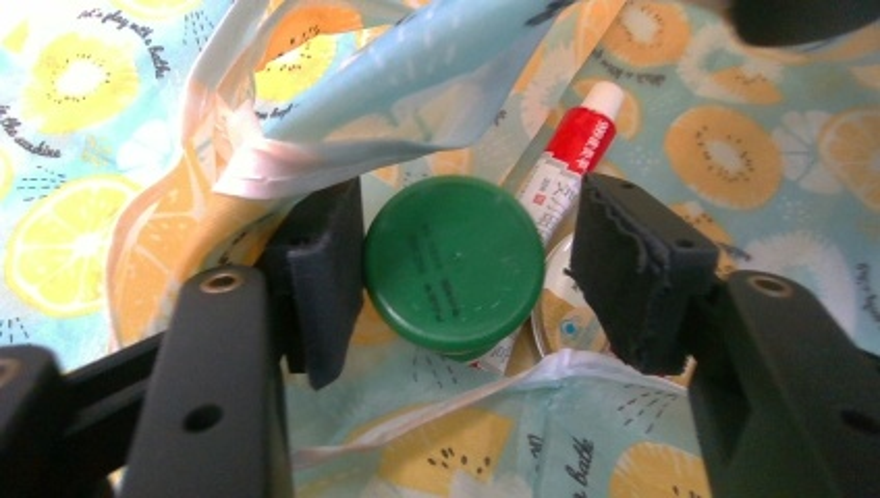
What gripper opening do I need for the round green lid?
About 0.038 m.
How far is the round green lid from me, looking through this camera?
It's 0.094 m away.
